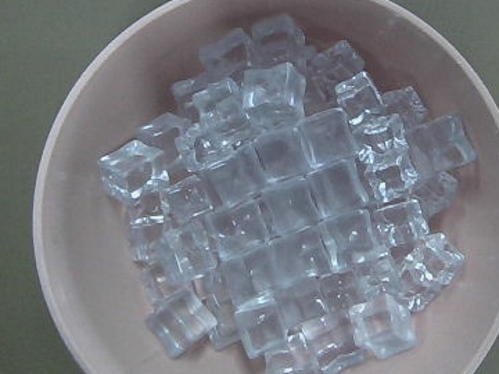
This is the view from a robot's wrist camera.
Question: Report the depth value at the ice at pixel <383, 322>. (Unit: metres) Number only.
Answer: 0.309

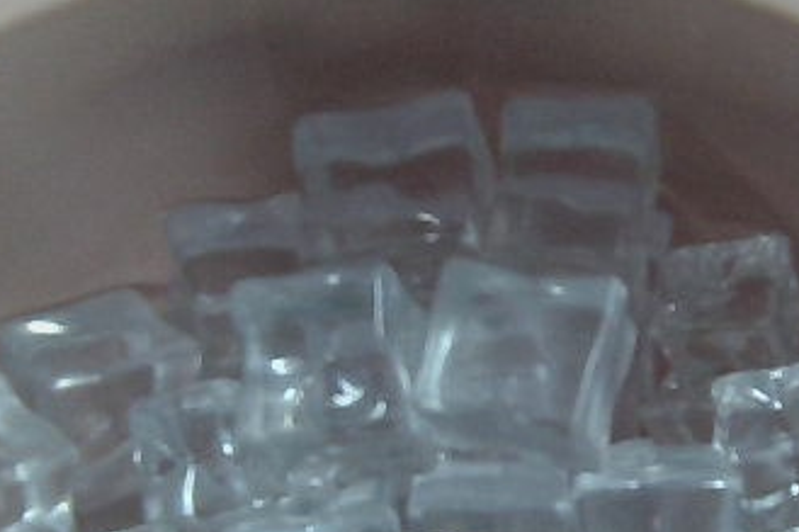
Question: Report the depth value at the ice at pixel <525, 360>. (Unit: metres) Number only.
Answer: 0.144

